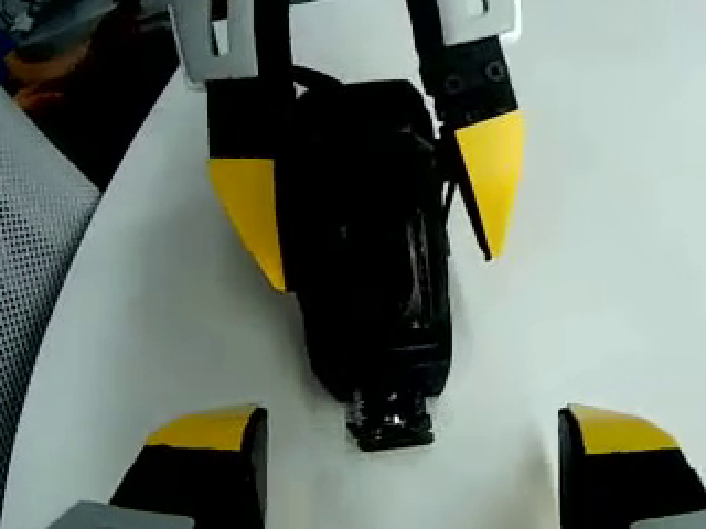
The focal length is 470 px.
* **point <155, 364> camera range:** 179 mm
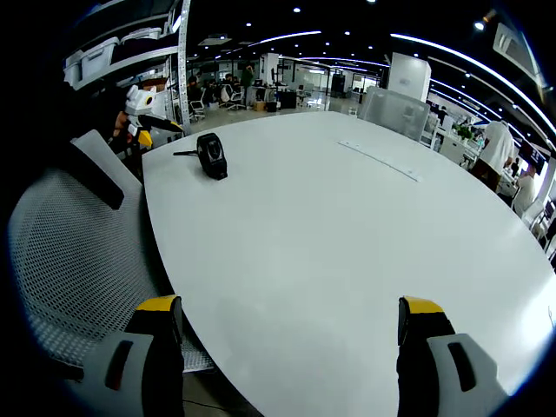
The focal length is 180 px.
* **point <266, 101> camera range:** 4302 mm
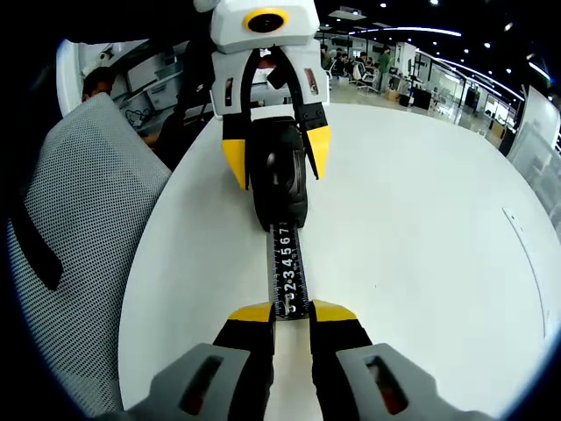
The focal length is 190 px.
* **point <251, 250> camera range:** 159 mm
